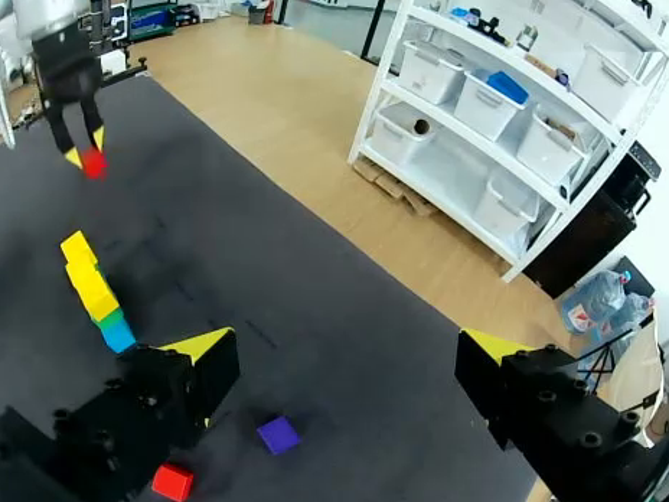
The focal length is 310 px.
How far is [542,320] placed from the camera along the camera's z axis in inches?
51.86

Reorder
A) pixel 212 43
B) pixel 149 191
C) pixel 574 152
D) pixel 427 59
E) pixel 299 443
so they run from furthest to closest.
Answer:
pixel 212 43 → pixel 427 59 → pixel 574 152 → pixel 149 191 → pixel 299 443

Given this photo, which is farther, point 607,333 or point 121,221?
point 607,333

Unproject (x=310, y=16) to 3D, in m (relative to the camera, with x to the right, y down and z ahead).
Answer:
(-0.358, -2.856, 2.926)

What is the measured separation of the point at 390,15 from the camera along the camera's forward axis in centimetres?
238.4

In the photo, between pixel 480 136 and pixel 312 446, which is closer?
pixel 312 446

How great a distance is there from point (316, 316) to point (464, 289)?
118.9 centimetres

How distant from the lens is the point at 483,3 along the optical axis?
1.056m

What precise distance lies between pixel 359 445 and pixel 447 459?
108mm

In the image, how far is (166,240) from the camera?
0.369 metres

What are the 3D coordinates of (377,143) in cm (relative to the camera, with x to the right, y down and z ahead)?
(22.8, -58.5, 157.9)

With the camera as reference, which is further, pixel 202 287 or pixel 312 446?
pixel 202 287

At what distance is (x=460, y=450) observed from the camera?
0.283 meters

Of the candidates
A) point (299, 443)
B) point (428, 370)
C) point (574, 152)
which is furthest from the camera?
point (574, 152)

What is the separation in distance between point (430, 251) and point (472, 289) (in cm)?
28.1

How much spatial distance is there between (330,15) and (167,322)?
12.268ft

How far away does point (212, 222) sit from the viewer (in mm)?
403

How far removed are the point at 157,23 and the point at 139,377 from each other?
359.1 centimetres

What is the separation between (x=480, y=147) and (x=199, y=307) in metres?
1.266

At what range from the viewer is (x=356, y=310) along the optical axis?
14.73 inches

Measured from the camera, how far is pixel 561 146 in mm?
934

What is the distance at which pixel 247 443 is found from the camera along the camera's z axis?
25.4 centimetres

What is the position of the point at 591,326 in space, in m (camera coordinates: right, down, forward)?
(1.399, 0.461, 1.199)
